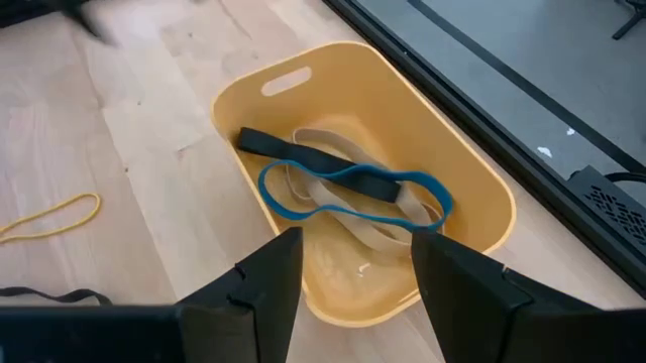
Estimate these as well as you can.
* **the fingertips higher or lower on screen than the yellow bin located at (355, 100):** lower
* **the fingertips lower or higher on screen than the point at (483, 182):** lower
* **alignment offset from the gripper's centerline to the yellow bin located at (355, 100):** right: 1.8 cm, up: 2.1 cm
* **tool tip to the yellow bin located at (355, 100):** 22.1 cm
